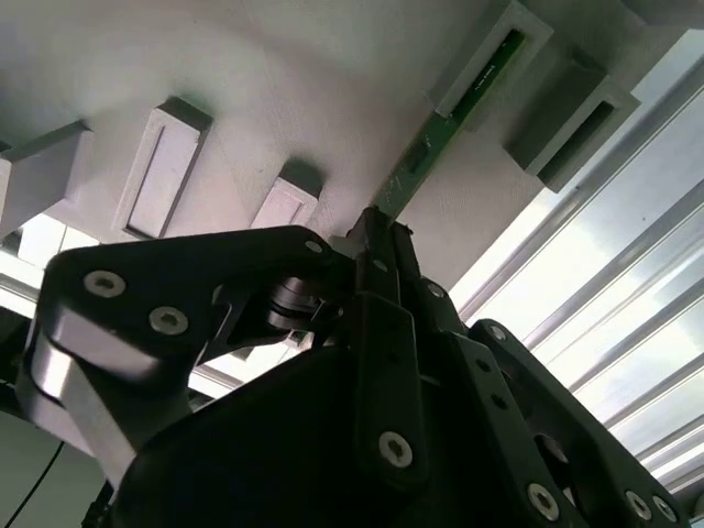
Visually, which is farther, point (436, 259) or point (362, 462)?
point (436, 259)

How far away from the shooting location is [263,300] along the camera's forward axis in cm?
11.1

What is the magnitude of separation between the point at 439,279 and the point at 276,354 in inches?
3.83

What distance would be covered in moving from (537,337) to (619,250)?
0.186 ft

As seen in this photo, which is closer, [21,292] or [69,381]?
[69,381]

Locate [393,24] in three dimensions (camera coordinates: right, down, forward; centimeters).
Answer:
(1.4, -7.7, 14.1)

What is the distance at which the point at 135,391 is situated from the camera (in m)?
0.07

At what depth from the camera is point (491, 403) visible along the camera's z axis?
8.4cm

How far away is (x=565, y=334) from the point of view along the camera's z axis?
0.707 feet

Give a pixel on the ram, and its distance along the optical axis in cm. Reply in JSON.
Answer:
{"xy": [462, 105], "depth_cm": 13.5}

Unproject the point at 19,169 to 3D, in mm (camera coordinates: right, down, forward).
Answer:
(-105, -29, 136)

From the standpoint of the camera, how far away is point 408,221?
179 mm

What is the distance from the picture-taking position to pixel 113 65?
0.15 m

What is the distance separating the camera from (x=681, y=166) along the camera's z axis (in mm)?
170

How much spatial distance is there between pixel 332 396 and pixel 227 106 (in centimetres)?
11.8

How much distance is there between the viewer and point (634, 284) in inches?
7.81

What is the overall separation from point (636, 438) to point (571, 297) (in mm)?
119

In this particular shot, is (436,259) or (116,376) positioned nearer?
(116,376)
